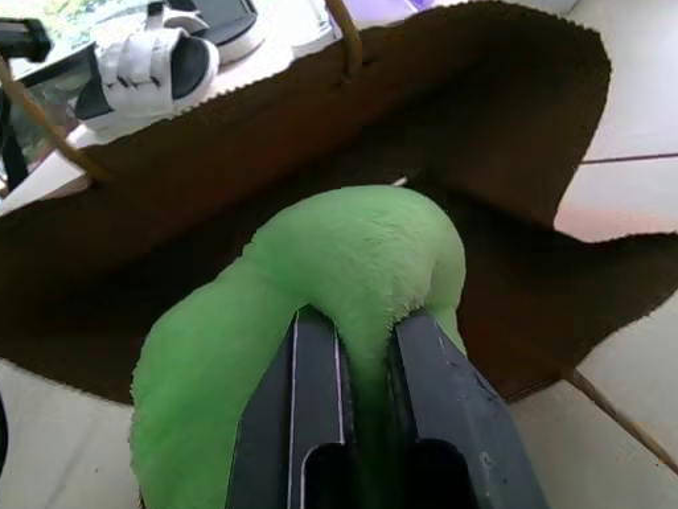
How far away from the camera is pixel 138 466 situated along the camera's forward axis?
0.10 metres

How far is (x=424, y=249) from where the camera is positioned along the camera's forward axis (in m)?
0.09

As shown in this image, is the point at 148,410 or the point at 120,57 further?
the point at 120,57

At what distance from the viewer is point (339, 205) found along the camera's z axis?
10.1cm

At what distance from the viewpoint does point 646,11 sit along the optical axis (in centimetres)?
34.8

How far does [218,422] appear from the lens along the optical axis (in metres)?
0.09

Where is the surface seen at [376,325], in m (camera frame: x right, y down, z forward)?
(0.006, 0.011, 0.079)

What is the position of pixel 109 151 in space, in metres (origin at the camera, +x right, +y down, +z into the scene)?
(-0.055, -0.025, 0.124)

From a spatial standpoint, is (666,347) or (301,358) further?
(666,347)

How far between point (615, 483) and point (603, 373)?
4.1cm

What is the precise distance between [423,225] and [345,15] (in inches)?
2.03

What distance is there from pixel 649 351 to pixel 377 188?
150mm

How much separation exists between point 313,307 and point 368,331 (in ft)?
0.04

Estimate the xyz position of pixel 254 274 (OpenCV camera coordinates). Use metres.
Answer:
(-0.018, 0.004, 0.109)

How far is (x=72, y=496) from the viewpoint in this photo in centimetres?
26.8

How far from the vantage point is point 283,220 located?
0.11 meters

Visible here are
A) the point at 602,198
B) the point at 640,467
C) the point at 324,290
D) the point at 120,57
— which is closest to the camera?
the point at 324,290

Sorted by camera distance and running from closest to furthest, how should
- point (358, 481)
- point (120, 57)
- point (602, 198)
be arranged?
1. point (358, 481)
2. point (602, 198)
3. point (120, 57)

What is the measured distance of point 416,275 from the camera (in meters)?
0.09

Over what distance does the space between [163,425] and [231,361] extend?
0.02 meters

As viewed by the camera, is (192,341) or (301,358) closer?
(301,358)

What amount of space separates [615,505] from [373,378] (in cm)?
14.2

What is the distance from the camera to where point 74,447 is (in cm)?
29.1
